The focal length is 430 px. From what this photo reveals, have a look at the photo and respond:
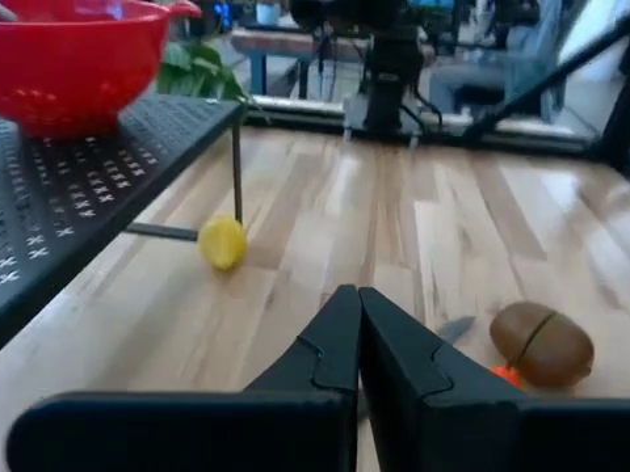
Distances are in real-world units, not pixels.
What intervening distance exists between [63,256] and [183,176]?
375mm

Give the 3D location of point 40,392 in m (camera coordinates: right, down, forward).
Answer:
(-0.175, 0.100, 0.269)

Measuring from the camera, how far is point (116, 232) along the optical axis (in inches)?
7.82

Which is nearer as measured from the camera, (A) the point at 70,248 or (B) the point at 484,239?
(A) the point at 70,248

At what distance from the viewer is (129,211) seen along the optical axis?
0.209 m

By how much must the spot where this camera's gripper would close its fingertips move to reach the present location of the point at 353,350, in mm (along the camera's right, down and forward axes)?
(-5, -1, -39)

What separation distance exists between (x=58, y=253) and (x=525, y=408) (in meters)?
0.181

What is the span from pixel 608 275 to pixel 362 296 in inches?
16.28

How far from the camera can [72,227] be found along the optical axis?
0.187m

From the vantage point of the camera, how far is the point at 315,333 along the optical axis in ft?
0.251

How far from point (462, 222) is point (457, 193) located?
73 millimetres

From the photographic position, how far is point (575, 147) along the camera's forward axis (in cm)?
66.0

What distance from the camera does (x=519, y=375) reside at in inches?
11.69

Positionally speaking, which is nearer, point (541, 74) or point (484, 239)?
point (484, 239)

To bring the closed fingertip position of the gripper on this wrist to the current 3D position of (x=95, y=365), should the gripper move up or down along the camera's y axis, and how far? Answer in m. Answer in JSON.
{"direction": "down", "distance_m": 0.068}

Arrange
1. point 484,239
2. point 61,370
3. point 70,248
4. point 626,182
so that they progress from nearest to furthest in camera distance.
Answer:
point 70,248
point 61,370
point 484,239
point 626,182

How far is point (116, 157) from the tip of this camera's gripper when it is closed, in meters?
0.206

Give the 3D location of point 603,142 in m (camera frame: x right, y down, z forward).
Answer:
(0.442, -0.144, 0.643)

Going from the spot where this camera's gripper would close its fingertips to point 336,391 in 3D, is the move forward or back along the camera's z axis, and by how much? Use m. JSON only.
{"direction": "back", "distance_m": 0.052}

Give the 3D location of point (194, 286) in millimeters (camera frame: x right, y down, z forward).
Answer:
(-102, 43, 362)

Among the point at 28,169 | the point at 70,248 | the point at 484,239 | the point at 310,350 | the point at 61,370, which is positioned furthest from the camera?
the point at 484,239

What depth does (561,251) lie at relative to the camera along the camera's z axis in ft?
1.432

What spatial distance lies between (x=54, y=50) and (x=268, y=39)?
1728 millimetres

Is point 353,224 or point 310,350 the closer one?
point 310,350

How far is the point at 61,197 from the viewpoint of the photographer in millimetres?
211

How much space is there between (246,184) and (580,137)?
1.823ft

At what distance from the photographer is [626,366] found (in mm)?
311
